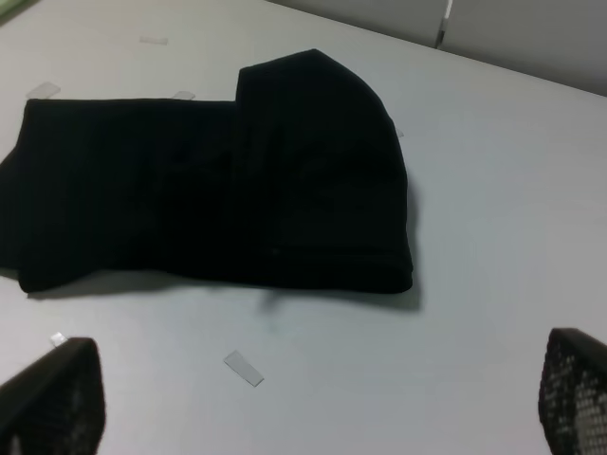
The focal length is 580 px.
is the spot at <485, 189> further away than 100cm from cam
no

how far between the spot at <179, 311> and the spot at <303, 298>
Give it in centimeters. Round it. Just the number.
9

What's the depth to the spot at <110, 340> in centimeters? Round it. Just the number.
39

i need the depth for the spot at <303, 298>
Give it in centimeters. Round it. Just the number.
43

